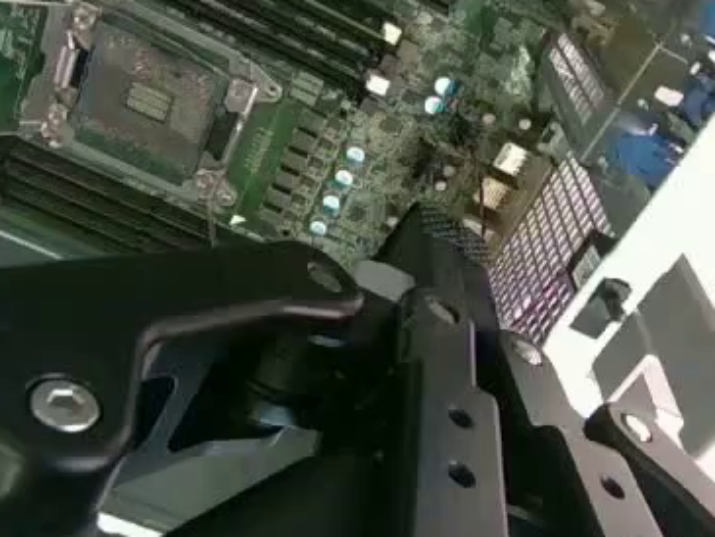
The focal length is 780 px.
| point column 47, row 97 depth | 13.7 in |
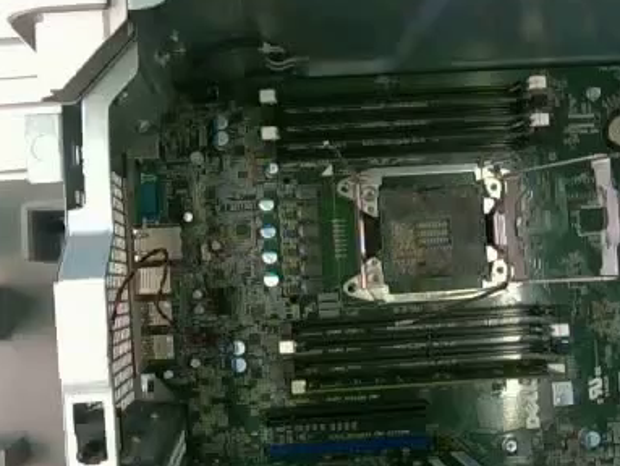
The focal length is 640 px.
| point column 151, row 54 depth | 10.0 in |
